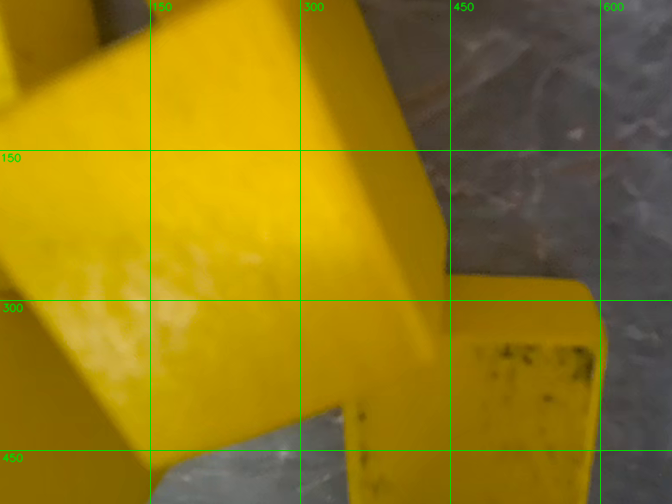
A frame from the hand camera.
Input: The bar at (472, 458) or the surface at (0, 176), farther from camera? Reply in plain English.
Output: The farther one is the bar at (472, 458).
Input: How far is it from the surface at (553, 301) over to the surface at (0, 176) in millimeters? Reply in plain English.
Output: About 55 millimetres, straight-line.
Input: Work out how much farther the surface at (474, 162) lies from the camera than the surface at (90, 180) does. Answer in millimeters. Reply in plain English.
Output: It's 22 millimetres deeper.
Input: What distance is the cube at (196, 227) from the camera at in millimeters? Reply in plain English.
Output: The camera is 47 millimetres from the cube at (196, 227).
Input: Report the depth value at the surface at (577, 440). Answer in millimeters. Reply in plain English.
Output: That's 65 millimetres.
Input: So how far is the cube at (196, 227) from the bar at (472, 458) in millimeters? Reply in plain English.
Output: I get 43 millimetres.
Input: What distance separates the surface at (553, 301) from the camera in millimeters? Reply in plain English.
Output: Depth: 67 millimetres.
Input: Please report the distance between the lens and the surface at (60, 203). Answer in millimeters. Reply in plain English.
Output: Looks like 48 millimetres.
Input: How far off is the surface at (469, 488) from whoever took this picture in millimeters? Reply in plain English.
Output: Approximately 71 millimetres.
